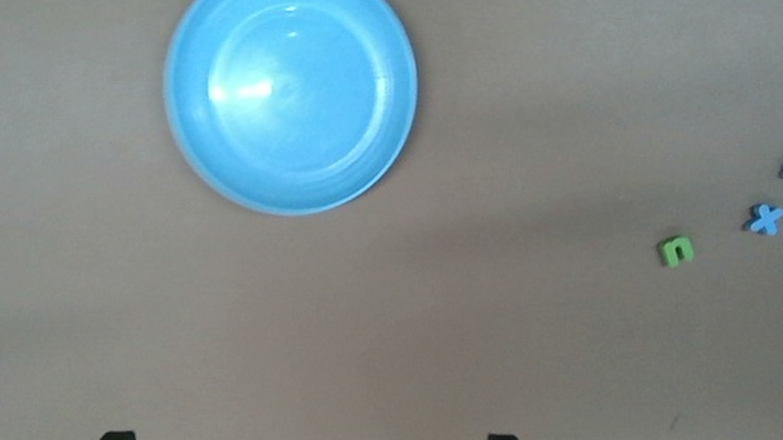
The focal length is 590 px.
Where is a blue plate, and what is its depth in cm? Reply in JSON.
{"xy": [290, 80], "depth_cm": 48.7}
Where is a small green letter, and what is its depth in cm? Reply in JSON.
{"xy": [676, 248], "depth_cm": 52.8}
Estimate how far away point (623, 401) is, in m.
0.56
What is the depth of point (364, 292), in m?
0.54
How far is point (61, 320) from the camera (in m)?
0.54
